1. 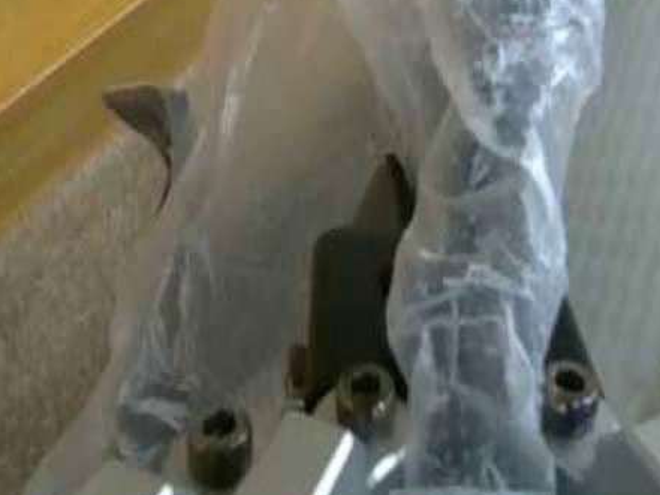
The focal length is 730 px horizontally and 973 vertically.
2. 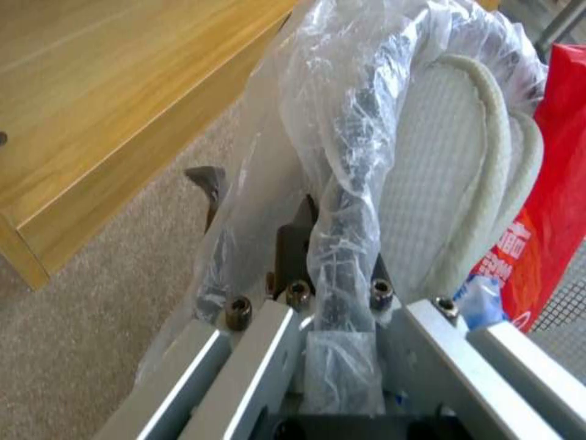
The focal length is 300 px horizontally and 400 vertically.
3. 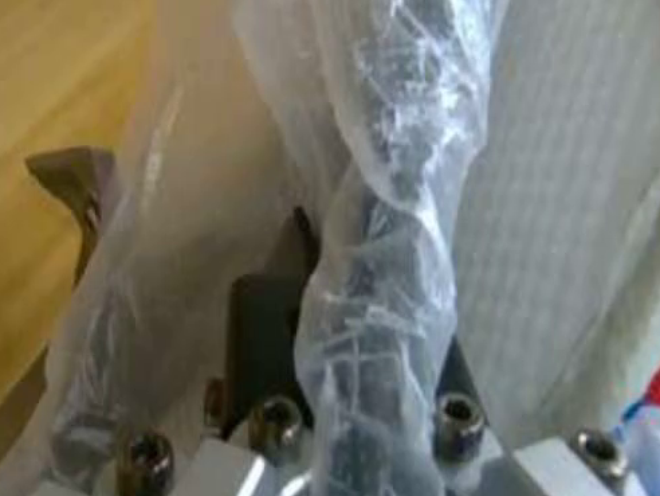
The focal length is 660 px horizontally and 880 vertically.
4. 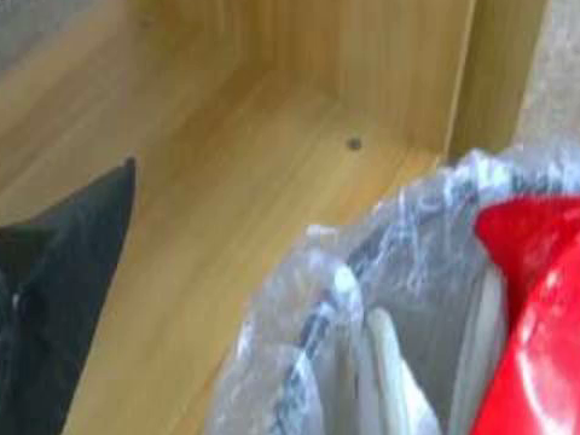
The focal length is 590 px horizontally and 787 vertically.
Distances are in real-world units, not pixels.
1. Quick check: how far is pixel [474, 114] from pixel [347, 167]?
157 mm
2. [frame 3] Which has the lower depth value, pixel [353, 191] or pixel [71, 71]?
pixel [353, 191]
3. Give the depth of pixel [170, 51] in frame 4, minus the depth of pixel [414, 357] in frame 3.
500 mm
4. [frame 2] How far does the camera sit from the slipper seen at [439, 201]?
137 mm
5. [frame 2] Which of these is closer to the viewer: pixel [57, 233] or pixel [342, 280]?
pixel [342, 280]
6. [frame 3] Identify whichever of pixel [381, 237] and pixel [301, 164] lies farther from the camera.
pixel [301, 164]
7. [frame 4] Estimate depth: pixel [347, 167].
516 mm
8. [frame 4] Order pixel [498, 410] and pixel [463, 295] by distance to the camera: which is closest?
pixel [498, 410]
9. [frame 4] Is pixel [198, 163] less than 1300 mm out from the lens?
yes
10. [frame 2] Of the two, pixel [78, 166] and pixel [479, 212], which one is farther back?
pixel [78, 166]
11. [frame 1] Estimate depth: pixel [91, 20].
314 mm
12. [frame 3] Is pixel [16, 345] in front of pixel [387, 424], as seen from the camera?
no
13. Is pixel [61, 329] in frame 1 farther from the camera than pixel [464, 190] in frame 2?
yes
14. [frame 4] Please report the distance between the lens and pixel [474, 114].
583 mm
